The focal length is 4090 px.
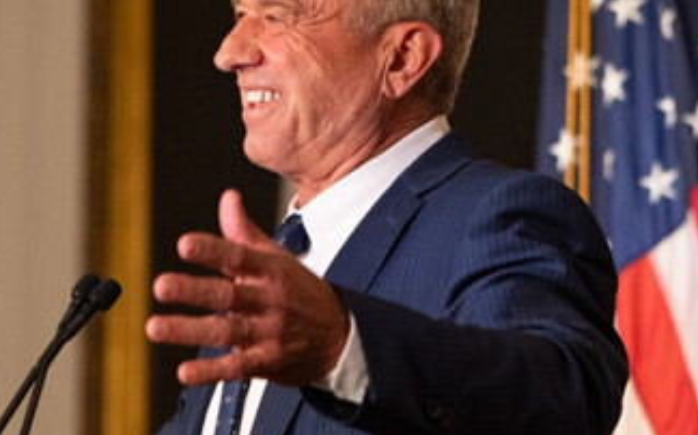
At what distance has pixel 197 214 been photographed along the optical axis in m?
10.2

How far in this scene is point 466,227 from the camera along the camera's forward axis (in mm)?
4662

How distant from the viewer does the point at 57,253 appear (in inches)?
424

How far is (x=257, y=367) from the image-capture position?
3.43 m

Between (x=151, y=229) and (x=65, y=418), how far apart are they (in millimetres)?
532

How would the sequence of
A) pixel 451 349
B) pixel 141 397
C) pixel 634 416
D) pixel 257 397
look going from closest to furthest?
pixel 451 349 → pixel 257 397 → pixel 634 416 → pixel 141 397

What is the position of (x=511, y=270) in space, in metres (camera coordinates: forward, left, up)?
(4.45, -0.18, -0.06)

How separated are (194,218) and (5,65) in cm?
112

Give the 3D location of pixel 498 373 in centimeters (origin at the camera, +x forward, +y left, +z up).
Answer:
(390, -14, -15)

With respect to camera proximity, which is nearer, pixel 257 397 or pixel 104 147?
pixel 257 397

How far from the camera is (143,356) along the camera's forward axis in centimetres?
1024

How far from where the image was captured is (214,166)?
10108 millimetres

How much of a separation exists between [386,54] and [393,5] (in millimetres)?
87

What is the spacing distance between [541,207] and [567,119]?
13.4 ft

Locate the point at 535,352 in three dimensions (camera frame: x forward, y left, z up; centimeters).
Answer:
(402, -18, -13)

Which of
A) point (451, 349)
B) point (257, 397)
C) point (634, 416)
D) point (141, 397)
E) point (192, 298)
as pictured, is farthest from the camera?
point (141, 397)

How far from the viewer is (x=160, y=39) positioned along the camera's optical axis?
10546mm

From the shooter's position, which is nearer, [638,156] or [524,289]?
[524,289]

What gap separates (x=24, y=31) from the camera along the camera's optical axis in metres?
11.1

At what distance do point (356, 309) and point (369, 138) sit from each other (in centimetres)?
175

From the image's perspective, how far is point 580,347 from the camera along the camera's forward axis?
4.18 metres

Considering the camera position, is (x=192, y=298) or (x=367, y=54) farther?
(x=367, y=54)

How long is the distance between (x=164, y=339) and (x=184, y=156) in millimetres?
7031
